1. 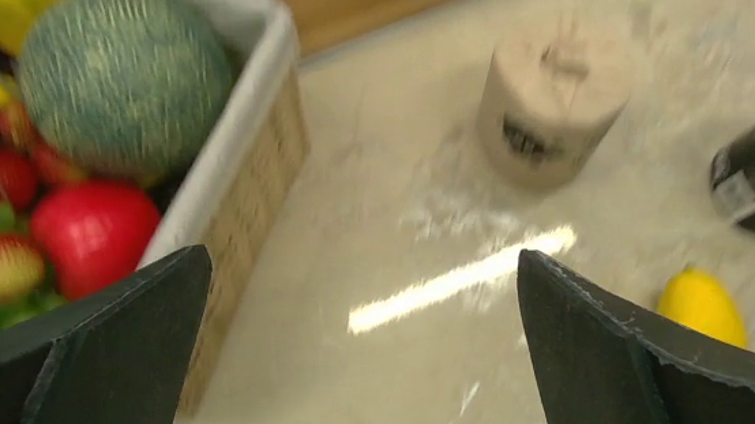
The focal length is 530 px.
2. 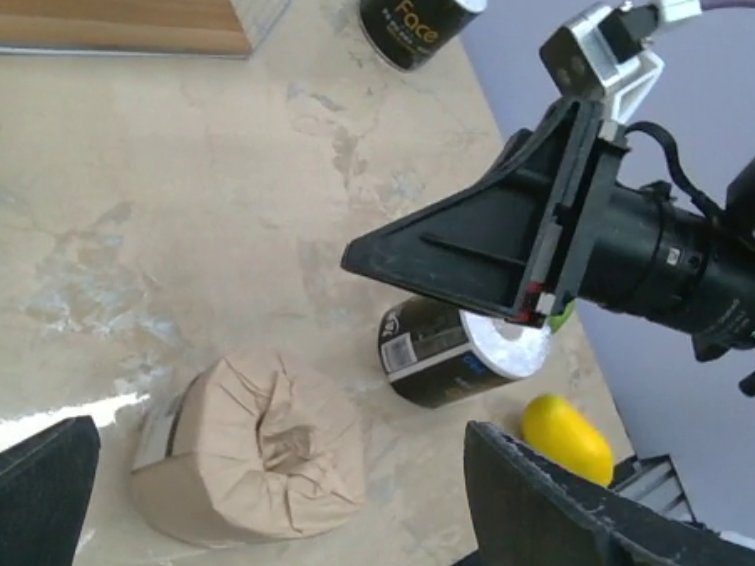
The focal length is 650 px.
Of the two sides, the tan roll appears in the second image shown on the left.
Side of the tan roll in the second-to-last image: right.
